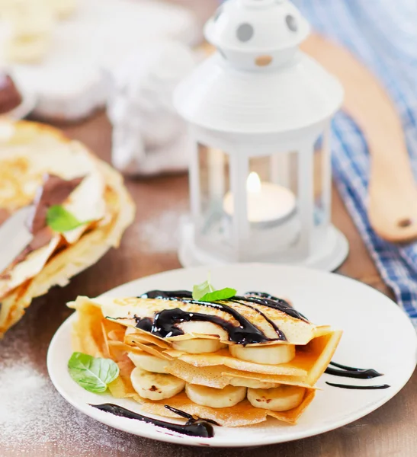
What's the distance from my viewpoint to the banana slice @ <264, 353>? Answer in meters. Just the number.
0.52

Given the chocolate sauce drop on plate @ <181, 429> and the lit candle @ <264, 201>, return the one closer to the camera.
chocolate sauce drop on plate

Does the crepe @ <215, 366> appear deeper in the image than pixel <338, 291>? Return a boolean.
false

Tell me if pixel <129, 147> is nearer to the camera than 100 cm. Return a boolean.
true

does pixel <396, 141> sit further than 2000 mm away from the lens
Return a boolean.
false

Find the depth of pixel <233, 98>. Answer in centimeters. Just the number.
63

